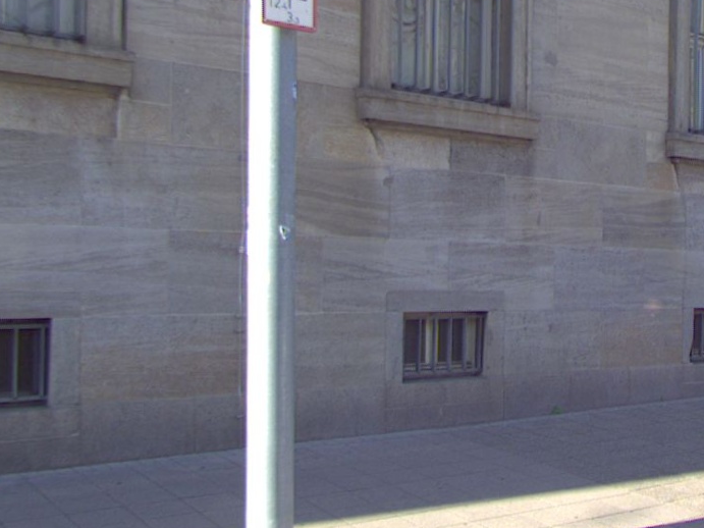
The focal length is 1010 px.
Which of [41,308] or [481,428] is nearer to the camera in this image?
[41,308]

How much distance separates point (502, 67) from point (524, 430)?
2.97 metres

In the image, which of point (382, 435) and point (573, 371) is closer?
point (382, 435)

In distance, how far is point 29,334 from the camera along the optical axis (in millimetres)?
6878

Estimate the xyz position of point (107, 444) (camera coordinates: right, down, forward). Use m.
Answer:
(-1.51, 1.11, 6.92)

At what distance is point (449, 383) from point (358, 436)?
95 cm

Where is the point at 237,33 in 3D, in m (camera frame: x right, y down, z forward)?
(-0.73, -1.51, 7.20)

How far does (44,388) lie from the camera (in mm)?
6888

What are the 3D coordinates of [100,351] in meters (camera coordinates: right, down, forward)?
(-1.55, 0.54, 6.94)

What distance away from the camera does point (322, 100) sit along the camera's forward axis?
7.67m

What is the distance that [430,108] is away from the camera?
796 cm

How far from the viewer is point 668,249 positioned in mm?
9372

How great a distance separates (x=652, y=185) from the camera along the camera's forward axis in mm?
9282

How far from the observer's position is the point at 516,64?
845 cm

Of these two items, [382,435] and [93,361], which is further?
[382,435]

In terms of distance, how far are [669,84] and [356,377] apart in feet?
13.9

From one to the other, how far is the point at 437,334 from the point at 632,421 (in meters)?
1.77

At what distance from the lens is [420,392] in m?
8.06

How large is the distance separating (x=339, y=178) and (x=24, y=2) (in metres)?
2.30

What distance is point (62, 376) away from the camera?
6833 mm

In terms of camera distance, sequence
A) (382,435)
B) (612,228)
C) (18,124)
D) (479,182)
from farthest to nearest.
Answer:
(612,228), (479,182), (382,435), (18,124)

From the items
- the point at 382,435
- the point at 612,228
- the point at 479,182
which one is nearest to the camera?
the point at 382,435

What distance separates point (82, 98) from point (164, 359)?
1.69 m
